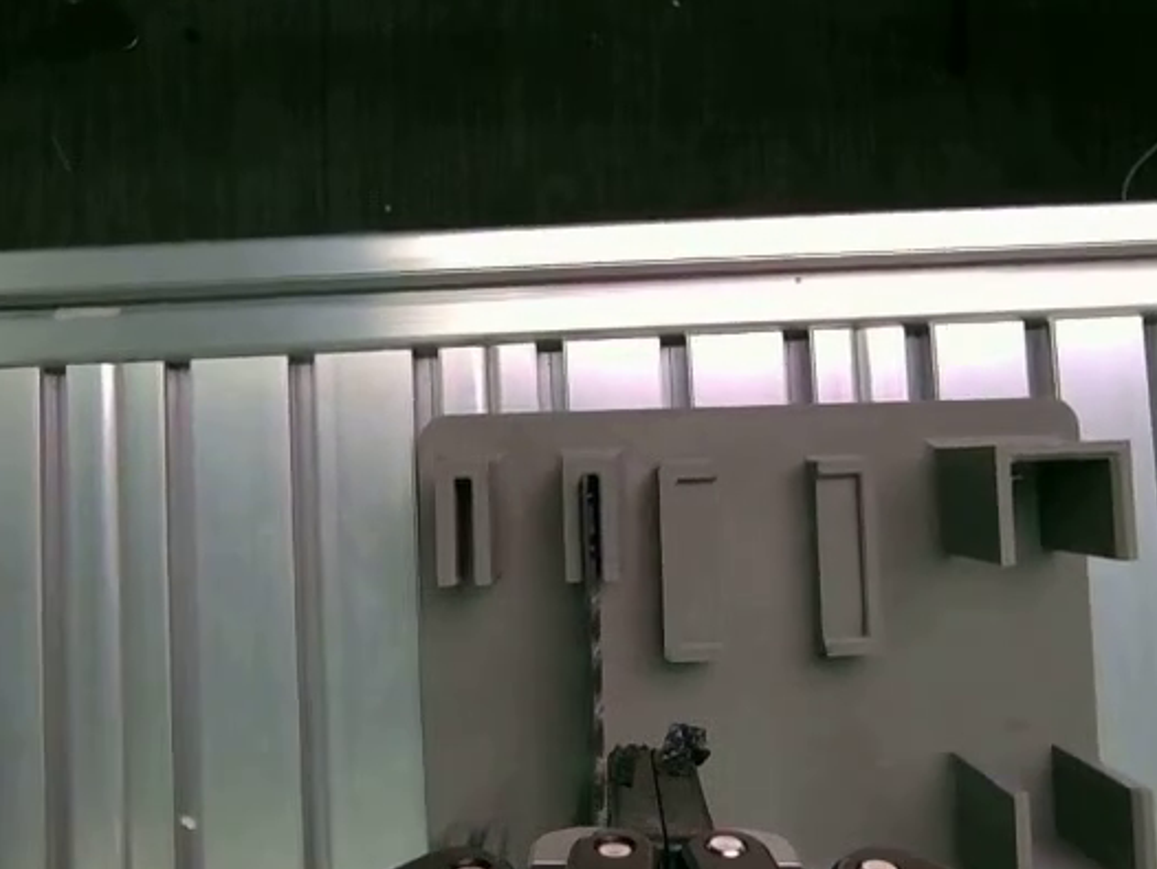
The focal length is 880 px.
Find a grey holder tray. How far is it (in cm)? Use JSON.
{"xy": [841, 588], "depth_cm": 26.0}
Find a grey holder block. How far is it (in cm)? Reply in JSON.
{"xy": [1074, 487], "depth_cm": 25.4}
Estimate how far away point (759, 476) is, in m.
0.271
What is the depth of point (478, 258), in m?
0.279
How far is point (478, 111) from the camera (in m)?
1.105
